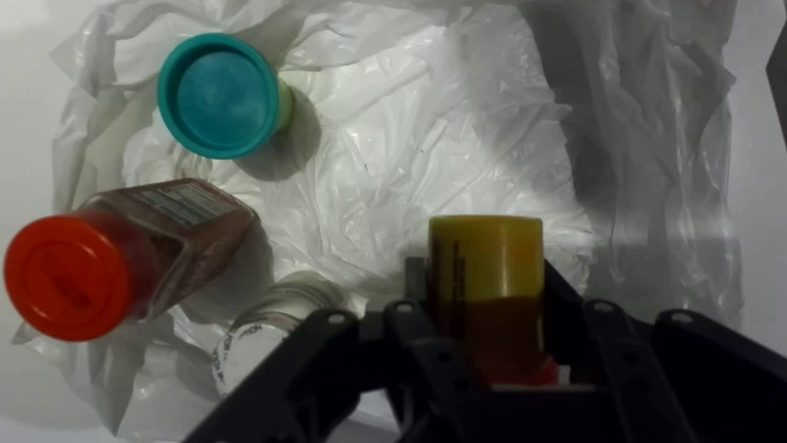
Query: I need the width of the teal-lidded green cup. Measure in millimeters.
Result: 51 millimetres.
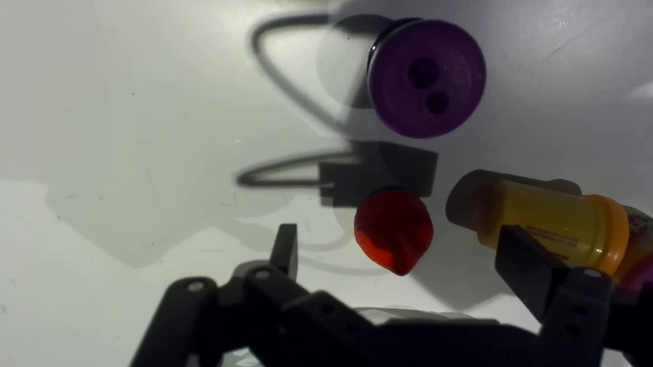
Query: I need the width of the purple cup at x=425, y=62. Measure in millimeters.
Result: 45 millimetres.
